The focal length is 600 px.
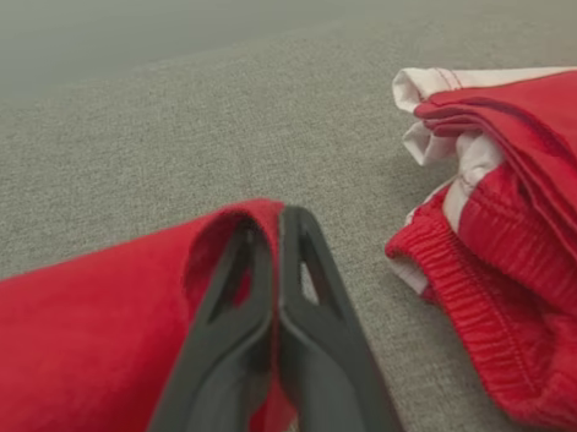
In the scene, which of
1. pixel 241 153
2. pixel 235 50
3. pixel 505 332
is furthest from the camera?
pixel 235 50

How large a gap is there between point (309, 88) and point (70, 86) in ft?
0.535

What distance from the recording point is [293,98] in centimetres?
30.6

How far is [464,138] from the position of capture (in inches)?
7.30

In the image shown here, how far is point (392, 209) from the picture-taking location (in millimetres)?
231

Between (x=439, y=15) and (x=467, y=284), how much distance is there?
25.2cm

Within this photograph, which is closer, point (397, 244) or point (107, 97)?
point (397, 244)

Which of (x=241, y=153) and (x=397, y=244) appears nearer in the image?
(x=397, y=244)

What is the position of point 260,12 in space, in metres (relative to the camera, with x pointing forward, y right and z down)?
(0.636, -0.032, -0.218)

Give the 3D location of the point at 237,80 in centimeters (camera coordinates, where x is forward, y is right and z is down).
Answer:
(33.8, -3.0, -7.7)

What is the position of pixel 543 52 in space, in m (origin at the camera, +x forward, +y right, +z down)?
(0.323, 0.135, -0.088)

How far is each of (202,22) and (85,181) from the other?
41.2 cm

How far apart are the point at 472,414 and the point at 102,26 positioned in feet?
1.883

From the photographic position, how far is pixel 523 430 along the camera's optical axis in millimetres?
165

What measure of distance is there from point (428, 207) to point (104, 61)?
0.538 meters

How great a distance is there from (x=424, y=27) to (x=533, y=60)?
7.5cm

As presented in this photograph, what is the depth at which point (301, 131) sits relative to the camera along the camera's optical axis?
0.281 m

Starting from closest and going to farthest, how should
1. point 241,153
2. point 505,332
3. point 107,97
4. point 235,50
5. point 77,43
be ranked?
point 505,332 → point 241,153 → point 107,97 → point 235,50 → point 77,43

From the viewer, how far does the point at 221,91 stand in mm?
326

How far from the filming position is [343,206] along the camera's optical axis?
0.774 ft

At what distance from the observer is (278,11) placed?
64.0 centimetres

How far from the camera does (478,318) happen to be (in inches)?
6.77

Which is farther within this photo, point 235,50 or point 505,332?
point 235,50
